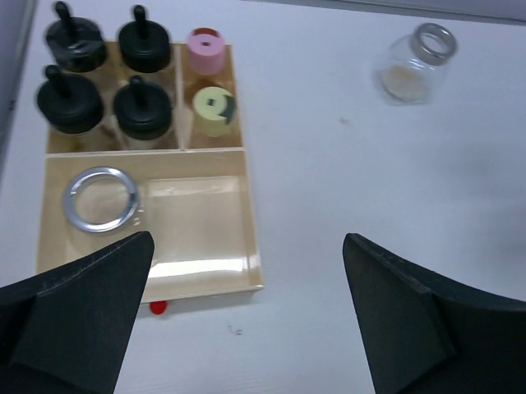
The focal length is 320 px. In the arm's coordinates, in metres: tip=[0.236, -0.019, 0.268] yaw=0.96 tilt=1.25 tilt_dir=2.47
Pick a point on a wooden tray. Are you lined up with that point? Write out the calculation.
Wooden tray: at (197, 230)
Going straight down, the gripper lands at: (220, 288)
Offset right in the image ≈ -0.029 m
Offset up in the image ≈ 0.077 m
Image right, in the arm's axes = (cos(yaw), sin(yaw)) = (cos(0.96), sin(0.96)) = (0.574, 0.819)
Image up, in the arm's axes = (-sin(yaw), cos(yaw)) = (-0.819, 0.574)
Move = offset right × image right + offset up × image up = -0.029 × (0.574, 0.819) + 0.077 × (-0.819, 0.574) = (-0.080, 0.020) m
Goal = tip + move = (0.236, -0.019) + (-0.080, 0.020) = (0.156, 0.001) m
Distance to move = √((-0.080)² + 0.020²) = 0.082 m
Lined up (within 0.02 m)? 0.082 ≥ 0.02, so no
